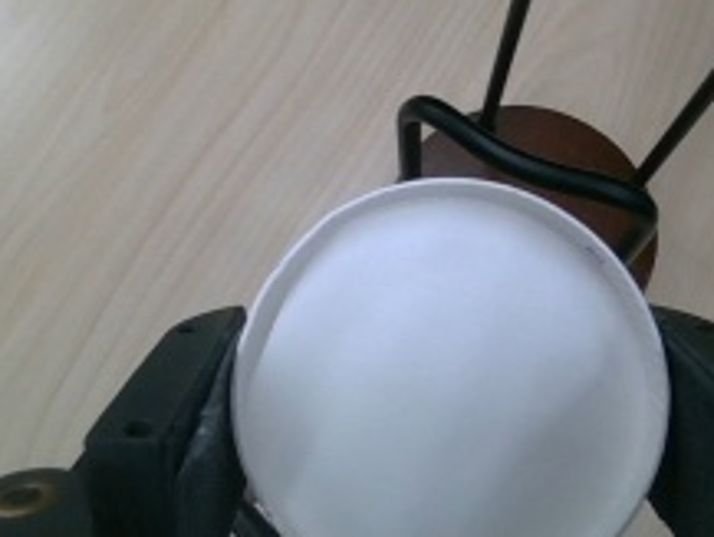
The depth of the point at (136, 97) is 13 inches.
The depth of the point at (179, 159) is 12 inches.
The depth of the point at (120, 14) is 13 inches.
